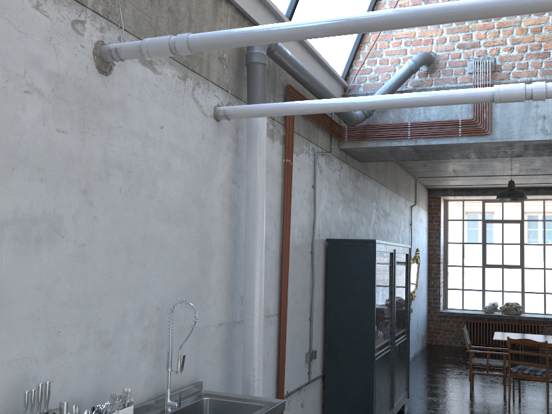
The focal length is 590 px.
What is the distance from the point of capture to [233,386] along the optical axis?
4496 millimetres

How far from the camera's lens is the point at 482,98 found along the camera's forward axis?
356 cm

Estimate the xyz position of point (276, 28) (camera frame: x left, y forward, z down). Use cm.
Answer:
(0, 269, -82)

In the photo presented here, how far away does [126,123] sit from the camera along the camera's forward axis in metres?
3.27

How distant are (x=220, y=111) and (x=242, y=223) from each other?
93 cm

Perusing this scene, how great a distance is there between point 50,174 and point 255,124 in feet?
6.28

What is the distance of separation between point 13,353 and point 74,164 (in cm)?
92

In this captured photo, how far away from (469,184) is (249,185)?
1049cm

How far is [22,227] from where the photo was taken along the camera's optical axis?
2584mm

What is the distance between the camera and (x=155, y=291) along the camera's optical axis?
11.6 ft

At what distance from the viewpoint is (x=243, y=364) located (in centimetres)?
426

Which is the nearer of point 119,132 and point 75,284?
point 75,284

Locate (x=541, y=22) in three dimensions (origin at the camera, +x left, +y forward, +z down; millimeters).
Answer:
(-2980, 6563, -2074)

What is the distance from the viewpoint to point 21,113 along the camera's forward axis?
258cm

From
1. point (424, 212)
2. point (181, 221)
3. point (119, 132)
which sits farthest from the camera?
point (424, 212)

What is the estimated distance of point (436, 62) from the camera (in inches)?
274

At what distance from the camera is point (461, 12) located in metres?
2.38

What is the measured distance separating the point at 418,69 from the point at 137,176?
4.42 meters

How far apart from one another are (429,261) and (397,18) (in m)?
13.0

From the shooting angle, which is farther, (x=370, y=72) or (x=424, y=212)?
(x=424, y=212)

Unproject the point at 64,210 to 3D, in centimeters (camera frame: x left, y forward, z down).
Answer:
(101, 282, 2)

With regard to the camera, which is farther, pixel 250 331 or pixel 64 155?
pixel 250 331

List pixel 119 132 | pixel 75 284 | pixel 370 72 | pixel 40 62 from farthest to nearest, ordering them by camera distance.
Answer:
pixel 370 72 > pixel 119 132 > pixel 75 284 > pixel 40 62
